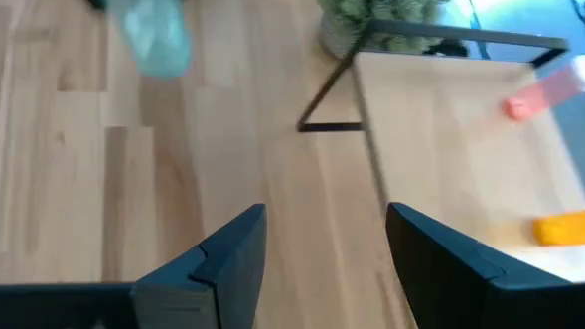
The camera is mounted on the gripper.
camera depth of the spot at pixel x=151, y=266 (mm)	294
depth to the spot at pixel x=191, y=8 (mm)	389
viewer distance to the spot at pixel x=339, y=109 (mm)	402
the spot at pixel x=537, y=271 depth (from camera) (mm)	61
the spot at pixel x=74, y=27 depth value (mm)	342
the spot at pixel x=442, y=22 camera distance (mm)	345
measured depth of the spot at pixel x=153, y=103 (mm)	341
